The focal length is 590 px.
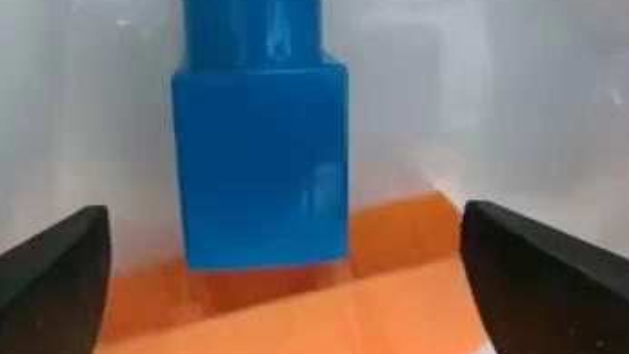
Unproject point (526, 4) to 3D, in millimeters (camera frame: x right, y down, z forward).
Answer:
(49, -41, 142)

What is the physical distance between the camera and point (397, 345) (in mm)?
128

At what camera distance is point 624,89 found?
15.3cm

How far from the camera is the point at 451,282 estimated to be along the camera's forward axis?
12.9cm

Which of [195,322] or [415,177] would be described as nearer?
[195,322]

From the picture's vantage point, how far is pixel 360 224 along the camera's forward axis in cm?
14.3

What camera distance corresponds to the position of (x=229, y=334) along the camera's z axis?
0.117 meters

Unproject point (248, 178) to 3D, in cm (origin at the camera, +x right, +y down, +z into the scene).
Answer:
(-1.2, 0.0, 10.7)

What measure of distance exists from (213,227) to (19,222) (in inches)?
2.47

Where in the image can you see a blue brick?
[262,158]

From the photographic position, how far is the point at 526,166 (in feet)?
0.510

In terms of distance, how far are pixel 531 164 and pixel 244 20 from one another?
3.47 inches

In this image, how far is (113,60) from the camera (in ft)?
0.429

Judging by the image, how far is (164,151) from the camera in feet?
0.460

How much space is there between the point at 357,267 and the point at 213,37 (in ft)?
0.183

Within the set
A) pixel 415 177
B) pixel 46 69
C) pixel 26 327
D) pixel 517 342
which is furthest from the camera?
pixel 415 177

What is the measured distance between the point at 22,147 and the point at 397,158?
91mm

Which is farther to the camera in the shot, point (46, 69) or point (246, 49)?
point (46, 69)
